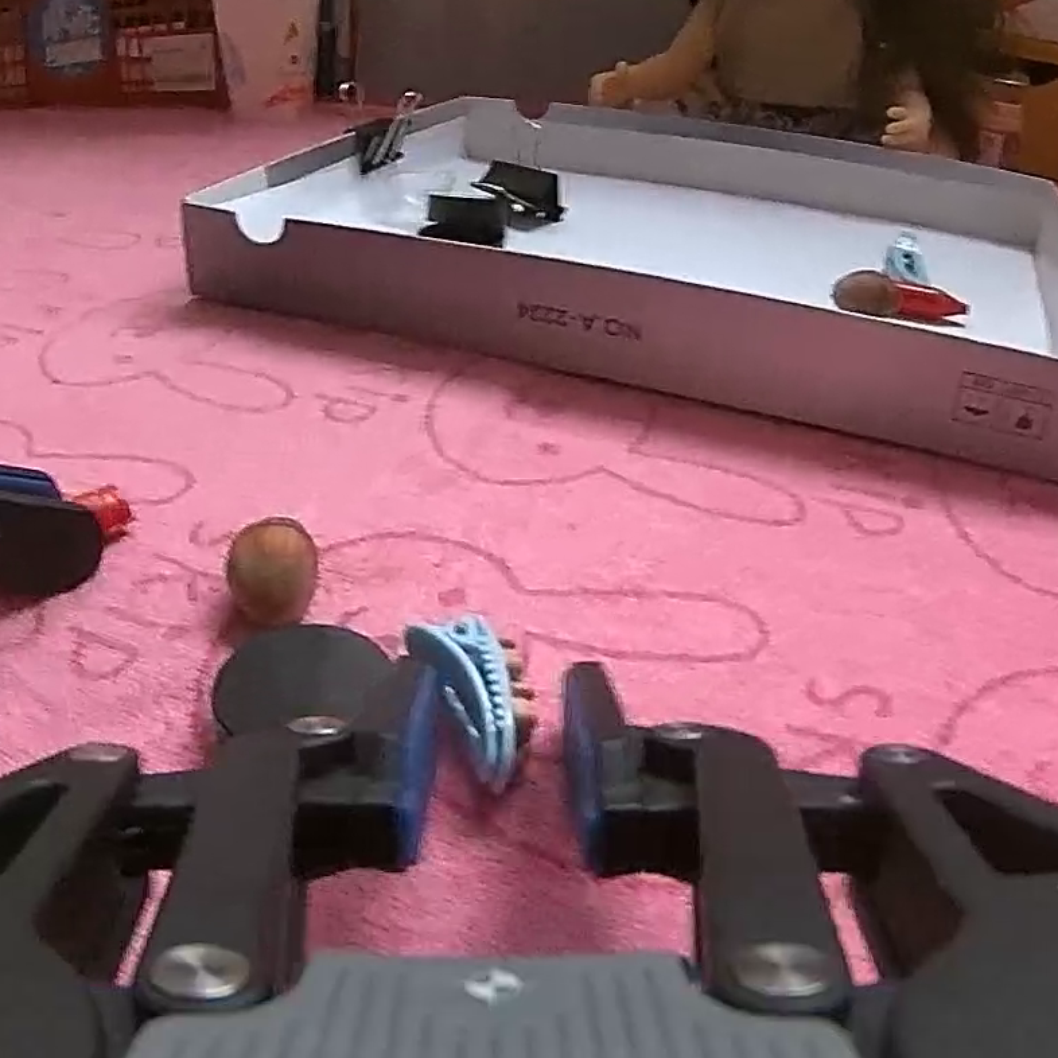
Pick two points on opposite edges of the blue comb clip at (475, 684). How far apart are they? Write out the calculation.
Actual size ~ 2.6 cm
Opposite edges: (442, 624), (519, 765)
Apparent size = sqrt((519 - 442)**2 + (765 - 624)**2) = 161 px
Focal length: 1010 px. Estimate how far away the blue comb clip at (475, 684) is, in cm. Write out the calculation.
Distance from the camera = focal length * actual size / apparent size = 1010 * 2.6 / 161 = 16.3 cm
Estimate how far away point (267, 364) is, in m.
0.30
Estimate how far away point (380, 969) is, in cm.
5.7
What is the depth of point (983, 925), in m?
0.06
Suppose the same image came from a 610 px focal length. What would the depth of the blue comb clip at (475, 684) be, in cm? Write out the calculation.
Distance from the camera = focal length * actual size / apparent size = 610 * 2.6 / 161 = 9.9 cm
